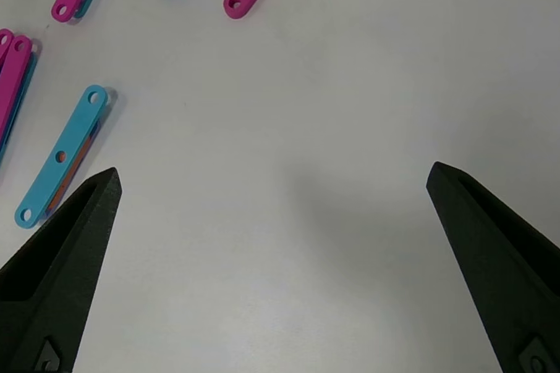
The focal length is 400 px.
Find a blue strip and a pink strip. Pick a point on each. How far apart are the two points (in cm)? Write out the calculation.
Blue strip: at (84, 118), depth ≈ 29.4 cm
Pink strip: at (13, 70), depth ≈ 31.9 cm
Offset across the image ≈ 8.0 cm
Depth offset = 31.9 − 29.4 = 2.5 cm
Straight-line distance = √(offset across the image² + depth offset²) = √(8.0² + 2.5²) = 8.4 cm
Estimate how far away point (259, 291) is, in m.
0.251
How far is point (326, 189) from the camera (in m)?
0.250
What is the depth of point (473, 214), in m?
0.097
